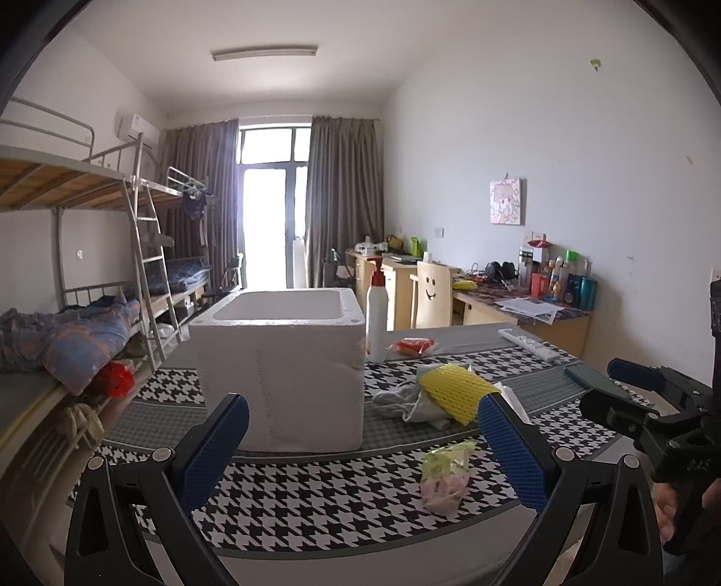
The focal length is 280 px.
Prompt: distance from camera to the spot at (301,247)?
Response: 3.90 m

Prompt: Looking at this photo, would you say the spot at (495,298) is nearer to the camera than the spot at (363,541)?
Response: No

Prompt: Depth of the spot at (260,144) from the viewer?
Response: 3.37 m

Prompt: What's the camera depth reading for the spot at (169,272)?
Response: 2.80 m

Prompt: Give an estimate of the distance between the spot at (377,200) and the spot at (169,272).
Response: 3.02 m

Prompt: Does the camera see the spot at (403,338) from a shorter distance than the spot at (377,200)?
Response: Yes

